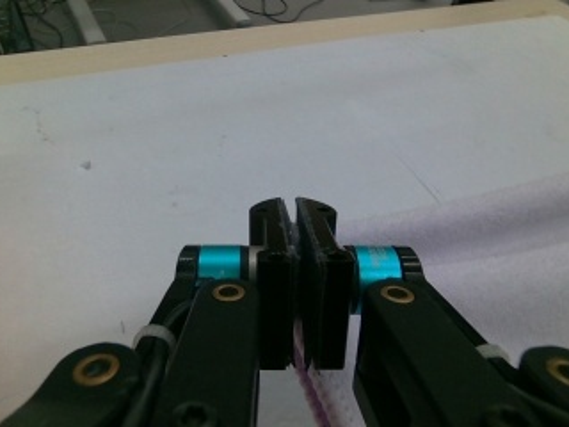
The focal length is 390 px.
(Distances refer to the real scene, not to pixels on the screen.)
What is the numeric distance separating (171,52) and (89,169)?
0.146 metres

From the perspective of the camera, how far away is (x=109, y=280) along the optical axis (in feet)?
0.565

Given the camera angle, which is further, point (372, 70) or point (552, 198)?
point (372, 70)

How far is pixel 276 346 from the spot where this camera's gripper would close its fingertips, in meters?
0.038

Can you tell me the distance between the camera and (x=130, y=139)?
230 mm

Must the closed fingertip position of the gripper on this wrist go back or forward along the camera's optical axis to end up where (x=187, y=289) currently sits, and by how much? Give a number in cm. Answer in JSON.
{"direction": "back", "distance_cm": 3.4}

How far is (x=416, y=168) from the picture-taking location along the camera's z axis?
25.5 cm

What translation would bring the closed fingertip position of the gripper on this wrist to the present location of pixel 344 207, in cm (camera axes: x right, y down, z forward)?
(3.4, -1.1, 11.0)

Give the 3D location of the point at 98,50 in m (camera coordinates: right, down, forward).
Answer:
(-0.151, -0.133, 0.301)

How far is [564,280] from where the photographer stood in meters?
0.218

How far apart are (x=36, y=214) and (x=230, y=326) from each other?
0.567 feet

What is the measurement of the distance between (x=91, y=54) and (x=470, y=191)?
296mm

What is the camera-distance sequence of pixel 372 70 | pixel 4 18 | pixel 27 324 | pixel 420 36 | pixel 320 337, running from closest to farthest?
pixel 320 337 < pixel 27 324 < pixel 372 70 < pixel 420 36 < pixel 4 18

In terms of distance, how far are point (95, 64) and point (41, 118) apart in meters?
0.075

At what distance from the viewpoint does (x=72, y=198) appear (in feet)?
0.646

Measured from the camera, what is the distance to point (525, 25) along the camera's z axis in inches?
16.64

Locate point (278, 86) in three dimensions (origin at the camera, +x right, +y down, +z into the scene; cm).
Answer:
(-0.5, -9.5, 28.9)

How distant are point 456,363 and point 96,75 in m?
0.287

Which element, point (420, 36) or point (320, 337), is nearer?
point (320, 337)

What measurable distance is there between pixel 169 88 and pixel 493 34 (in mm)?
328

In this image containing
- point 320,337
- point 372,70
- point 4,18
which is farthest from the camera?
point 4,18

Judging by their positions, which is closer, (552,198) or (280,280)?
(280,280)

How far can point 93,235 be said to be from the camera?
185 mm

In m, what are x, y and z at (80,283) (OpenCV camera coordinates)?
(-0.093, 0.032, 0.169)

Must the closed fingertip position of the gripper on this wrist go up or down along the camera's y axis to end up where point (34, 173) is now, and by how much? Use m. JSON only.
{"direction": "up", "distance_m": 0.030}

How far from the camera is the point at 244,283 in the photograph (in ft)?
0.243

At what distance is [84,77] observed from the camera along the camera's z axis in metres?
0.262
